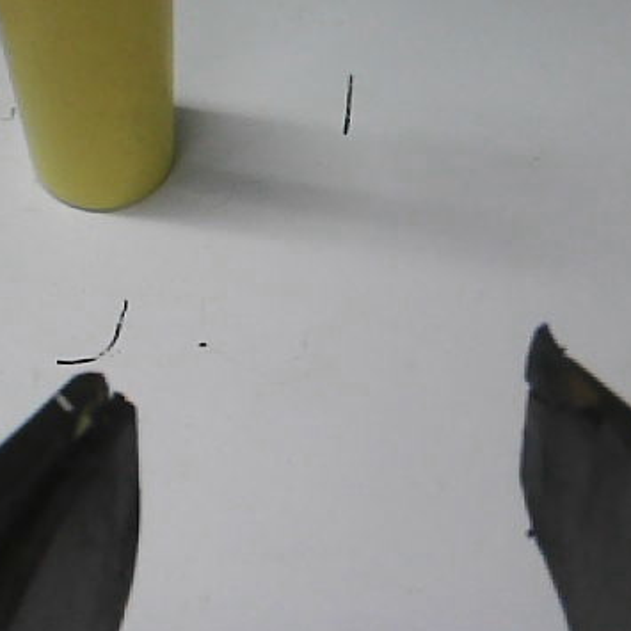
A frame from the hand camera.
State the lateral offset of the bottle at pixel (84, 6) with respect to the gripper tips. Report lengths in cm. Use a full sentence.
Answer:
The lateral move that lines the hand up with the bottle at pixel (84, 6) is 7.5cm left.
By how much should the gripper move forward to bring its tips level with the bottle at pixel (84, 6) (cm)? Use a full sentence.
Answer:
The bottle at pixel (84, 6) lies ahead of the gripper tips, along the gripper axis, by 18.1cm.
